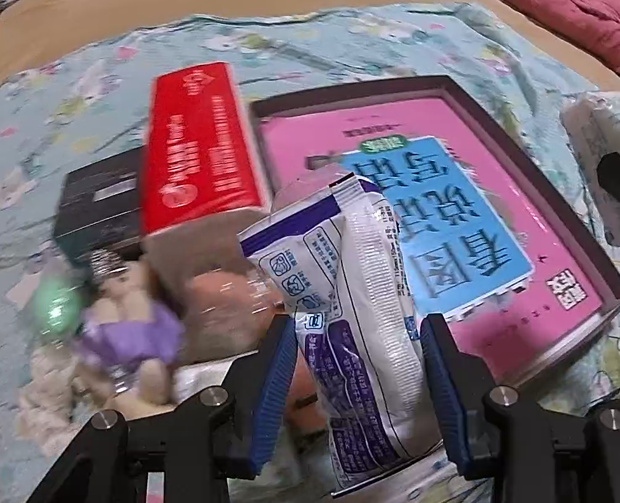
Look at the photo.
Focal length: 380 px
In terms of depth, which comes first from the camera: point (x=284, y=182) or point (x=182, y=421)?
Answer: Point (x=182, y=421)
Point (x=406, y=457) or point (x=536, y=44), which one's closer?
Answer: Point (x=406, y=457)
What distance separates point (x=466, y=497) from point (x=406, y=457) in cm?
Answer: About 14.4 centimetres
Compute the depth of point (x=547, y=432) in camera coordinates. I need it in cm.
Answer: About 5.7 centimetres
